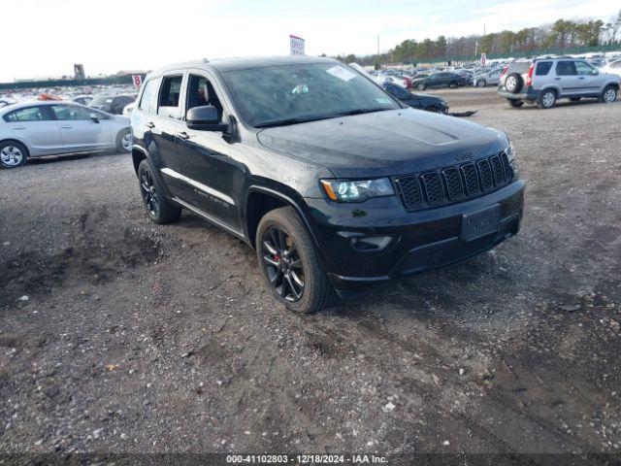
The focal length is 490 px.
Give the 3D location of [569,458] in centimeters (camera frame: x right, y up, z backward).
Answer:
(124, -108, -235)

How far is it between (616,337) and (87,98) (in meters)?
25.9

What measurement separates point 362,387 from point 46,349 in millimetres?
2300

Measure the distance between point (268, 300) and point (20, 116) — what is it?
10.2 meters

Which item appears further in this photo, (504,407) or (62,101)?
(62,101)

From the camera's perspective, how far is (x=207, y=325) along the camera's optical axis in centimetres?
377

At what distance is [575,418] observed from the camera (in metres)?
2.59

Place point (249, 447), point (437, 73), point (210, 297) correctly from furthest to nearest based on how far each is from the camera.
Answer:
point (437, 73)
point (210, 297)
point (249, 447)

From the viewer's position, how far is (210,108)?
394cm

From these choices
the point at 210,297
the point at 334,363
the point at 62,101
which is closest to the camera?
the point at 334,363

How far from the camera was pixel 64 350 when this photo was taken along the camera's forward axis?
3518 mm

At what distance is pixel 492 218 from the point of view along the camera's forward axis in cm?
347

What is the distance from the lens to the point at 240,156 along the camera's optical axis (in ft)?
12.8

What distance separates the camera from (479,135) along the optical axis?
3715 mm

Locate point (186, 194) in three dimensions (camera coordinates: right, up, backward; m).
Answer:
(-1.26, 0.39, -5.01)

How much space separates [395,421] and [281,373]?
2.67 feet

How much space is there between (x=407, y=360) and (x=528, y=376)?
28.4 inches

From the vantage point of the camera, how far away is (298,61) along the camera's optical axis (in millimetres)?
4797

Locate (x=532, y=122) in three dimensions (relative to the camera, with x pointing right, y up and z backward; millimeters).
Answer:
(5992, 2976, -13250)

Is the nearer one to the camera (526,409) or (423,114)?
(526,409)

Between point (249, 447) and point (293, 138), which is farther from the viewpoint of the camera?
point (293, 138)

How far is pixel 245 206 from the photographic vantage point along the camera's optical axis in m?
3.94

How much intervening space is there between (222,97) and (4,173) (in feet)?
29.1
